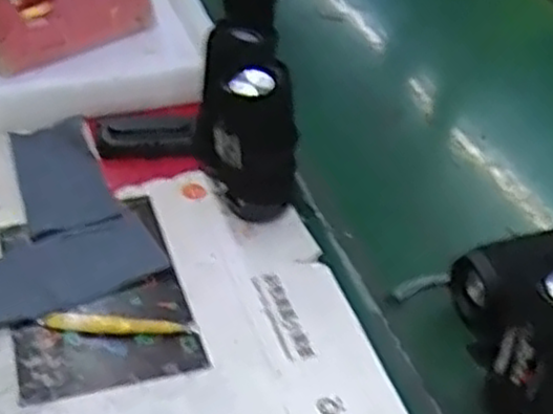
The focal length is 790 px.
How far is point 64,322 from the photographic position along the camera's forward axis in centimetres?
62.2

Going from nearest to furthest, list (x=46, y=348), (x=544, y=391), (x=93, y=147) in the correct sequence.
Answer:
(x=544, y=391)
(x=46, y=348)
(x=93, y=147)

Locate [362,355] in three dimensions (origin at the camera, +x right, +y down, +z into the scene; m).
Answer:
(0.066, 0.116, 0.619)

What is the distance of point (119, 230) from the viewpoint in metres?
0.70

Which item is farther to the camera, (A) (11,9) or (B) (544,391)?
(A) (11,9)

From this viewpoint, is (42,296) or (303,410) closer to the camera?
(303,410)

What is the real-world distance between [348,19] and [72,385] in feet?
2.25

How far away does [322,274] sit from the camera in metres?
0.68

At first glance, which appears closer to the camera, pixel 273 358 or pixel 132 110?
pixel 273 358

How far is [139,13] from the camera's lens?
3.146ft

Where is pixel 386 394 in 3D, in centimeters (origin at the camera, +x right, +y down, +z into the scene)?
(8.1, 14.0, 59.6)

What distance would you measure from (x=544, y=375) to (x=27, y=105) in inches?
22.28

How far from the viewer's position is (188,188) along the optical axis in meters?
0.77

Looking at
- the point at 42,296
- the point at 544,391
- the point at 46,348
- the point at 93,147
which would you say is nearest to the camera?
the point at 544,391

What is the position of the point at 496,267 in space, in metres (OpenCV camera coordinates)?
(0.177, 0.049, 0.658)

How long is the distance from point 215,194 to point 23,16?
310 millimetres

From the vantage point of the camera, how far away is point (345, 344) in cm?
62.6

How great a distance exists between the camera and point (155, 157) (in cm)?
80.4

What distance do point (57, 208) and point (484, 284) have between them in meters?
0.38

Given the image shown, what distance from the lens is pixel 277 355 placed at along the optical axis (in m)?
0.62

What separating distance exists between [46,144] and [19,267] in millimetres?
174

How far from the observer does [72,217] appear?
710 millimetres

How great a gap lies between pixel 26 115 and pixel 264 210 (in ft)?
0.96
